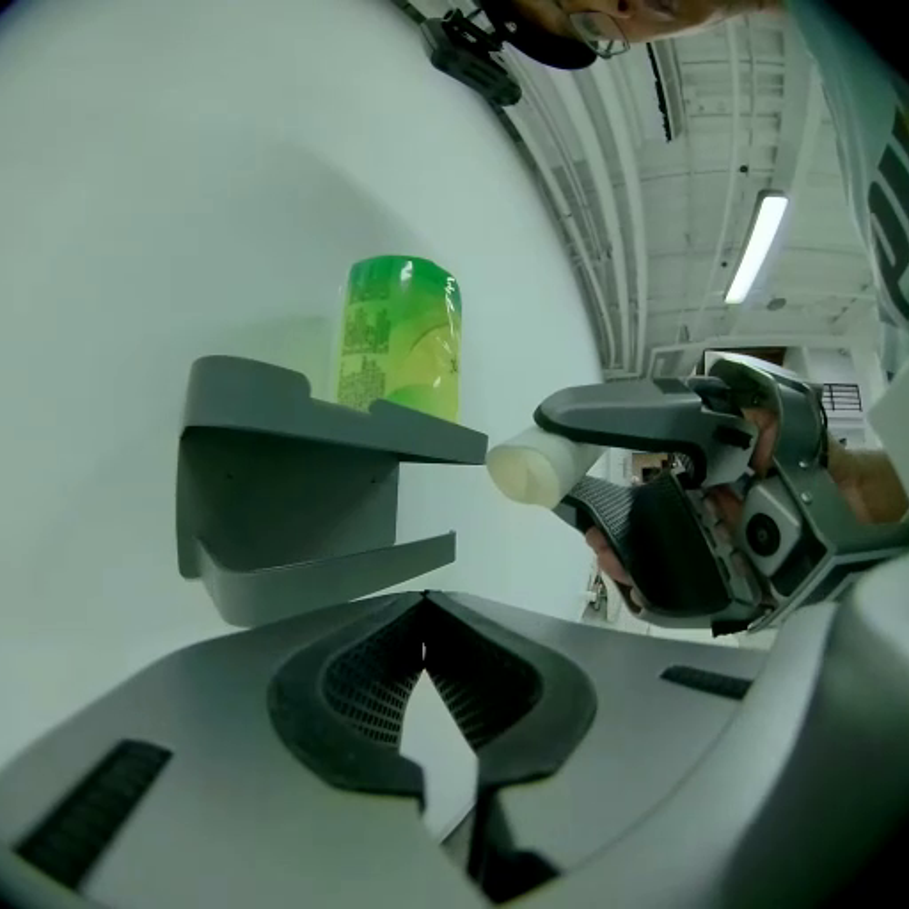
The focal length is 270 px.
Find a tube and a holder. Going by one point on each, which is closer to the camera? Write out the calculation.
Tube: pixel (537, 467), depth ≈ 12.0 cm
Holder: pixel (293, 489), depth ≈ 16.6 cm
Compare the depths: 12.0 < 16.6
Answer: tube
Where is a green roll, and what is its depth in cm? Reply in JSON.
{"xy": [403, 339], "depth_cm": 13.4}
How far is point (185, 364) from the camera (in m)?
0.115
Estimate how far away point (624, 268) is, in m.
1.397
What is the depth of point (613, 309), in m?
1.944
